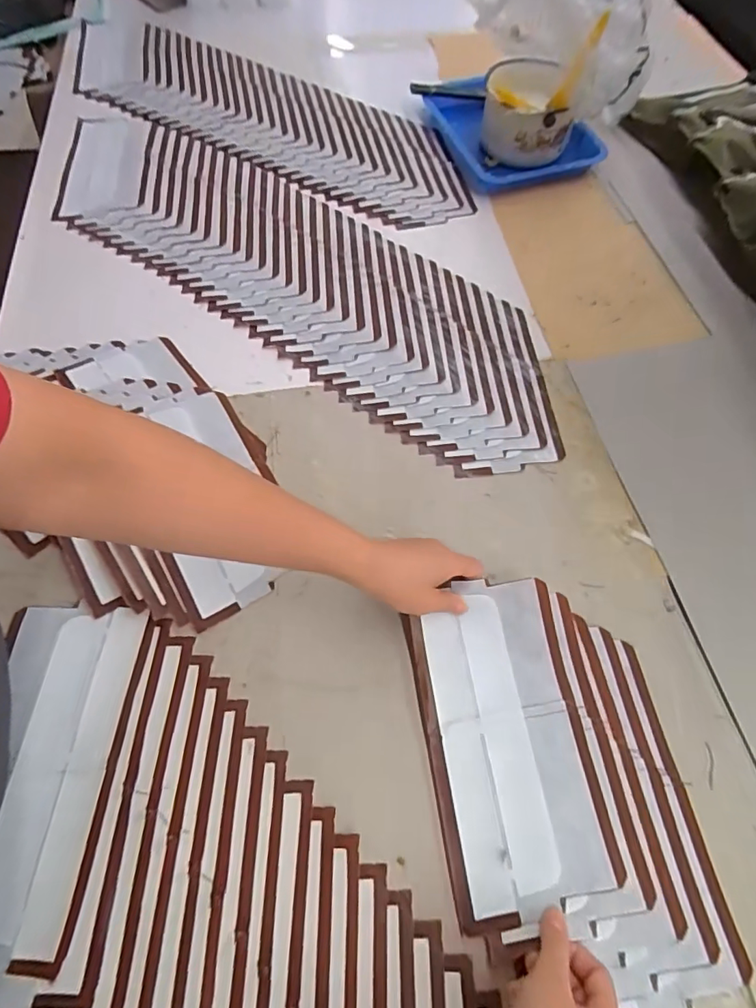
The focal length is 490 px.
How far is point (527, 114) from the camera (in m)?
0.68
